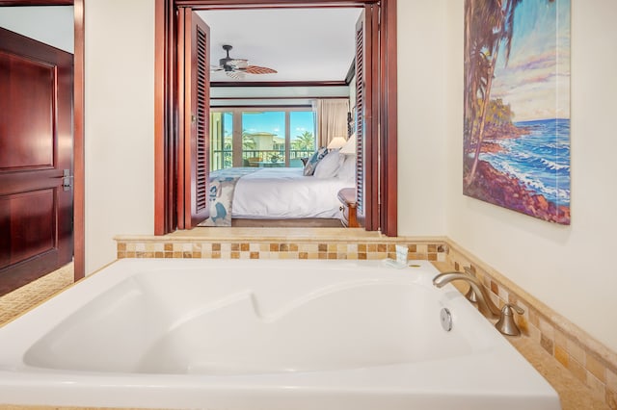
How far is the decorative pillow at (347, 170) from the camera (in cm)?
509.4
